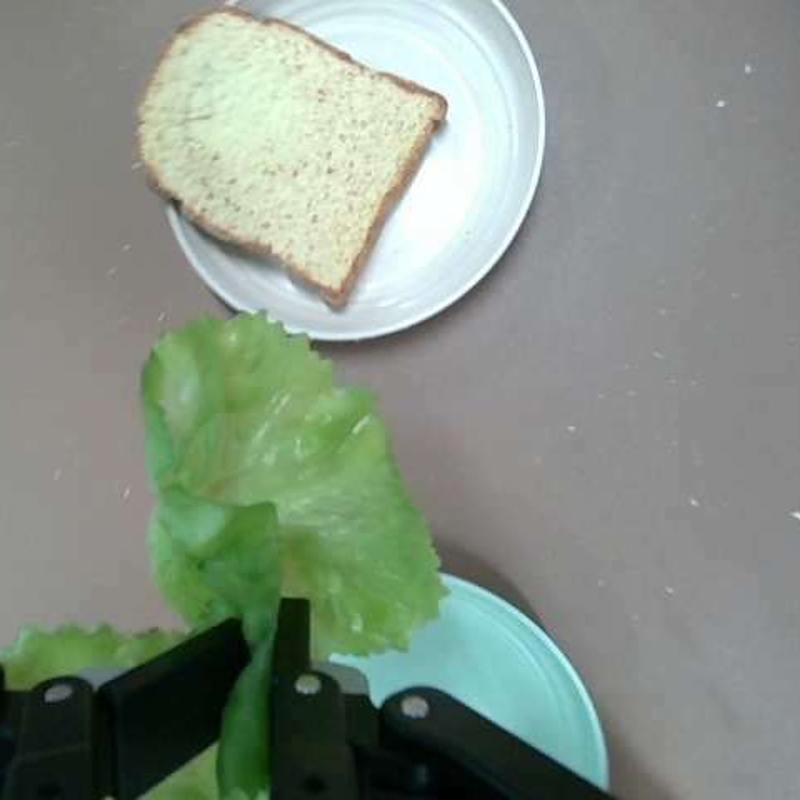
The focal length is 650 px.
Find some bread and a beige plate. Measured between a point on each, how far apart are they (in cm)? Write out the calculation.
Bread: pixel (279, 142), depth ≈ 33.0 cm
Beige plate: pixel (487, 200), depth ≈ 32.6 cm
Difference across the image ≈ 11.0 cm
Depth difference = 33.0 − 32.6 = 0.4 cm
Distance = √(difference across the image² + depth difference²) = √(11.0² + 0.4²) = 11.0 cm
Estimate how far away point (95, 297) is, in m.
0.393
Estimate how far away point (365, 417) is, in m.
0.202
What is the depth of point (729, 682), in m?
0.320
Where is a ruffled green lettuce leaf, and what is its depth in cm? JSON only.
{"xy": [272, 465], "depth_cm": 18.8}
